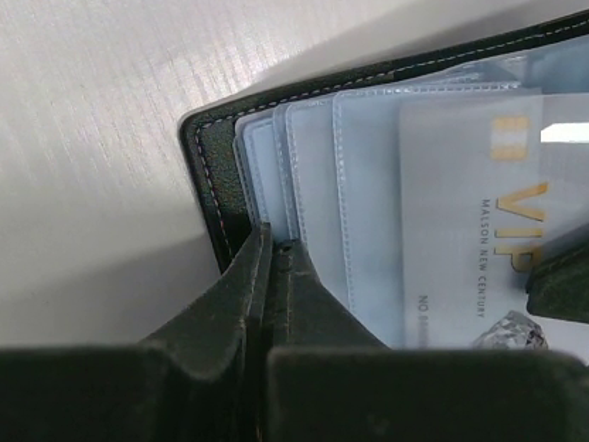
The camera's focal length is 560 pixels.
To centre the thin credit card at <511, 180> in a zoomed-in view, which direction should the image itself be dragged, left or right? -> left
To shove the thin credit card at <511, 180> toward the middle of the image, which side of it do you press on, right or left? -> right
